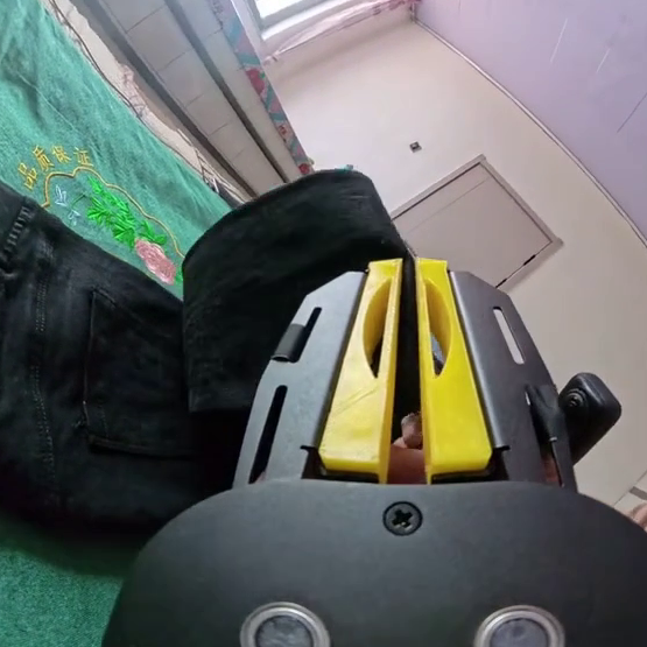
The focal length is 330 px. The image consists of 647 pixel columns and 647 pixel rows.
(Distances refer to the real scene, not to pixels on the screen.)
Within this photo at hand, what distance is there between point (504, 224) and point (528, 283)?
577 mm

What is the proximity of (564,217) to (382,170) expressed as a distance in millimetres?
1797

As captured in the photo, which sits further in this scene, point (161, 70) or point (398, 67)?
point (398, 67)

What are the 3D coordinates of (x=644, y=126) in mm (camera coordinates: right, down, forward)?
(2501, -1525, 1406)

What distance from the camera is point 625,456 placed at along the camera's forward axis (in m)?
1.961

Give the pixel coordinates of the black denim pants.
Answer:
(48, 374)

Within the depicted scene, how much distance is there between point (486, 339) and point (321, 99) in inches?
151.46

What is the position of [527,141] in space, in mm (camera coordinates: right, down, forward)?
(1988, -1811, 2481)

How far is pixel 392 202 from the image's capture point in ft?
8.781

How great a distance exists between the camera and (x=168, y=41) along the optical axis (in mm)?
901

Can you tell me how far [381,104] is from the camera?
9.526 feet

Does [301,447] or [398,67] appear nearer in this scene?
[301,447]

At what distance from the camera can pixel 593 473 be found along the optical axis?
2.027 metres

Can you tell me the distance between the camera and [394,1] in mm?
2593

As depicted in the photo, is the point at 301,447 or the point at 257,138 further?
the point at 257,138

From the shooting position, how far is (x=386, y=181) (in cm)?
274.6

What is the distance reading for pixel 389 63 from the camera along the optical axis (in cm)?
297.4

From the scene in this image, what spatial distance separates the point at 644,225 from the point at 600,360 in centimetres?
146.5
